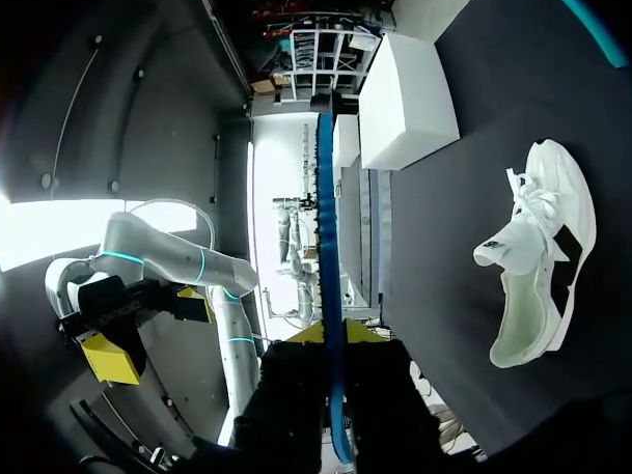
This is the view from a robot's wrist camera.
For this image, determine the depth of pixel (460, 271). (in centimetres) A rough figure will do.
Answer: 41 centimetres
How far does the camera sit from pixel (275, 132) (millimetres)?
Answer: 4508 millimetres
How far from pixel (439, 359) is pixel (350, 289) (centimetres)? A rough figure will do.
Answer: 228 centimetres
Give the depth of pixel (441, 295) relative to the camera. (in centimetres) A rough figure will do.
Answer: 48 centimetres
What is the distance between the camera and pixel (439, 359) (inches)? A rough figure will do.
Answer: 18 inches
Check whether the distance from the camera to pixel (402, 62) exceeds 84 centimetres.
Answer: no
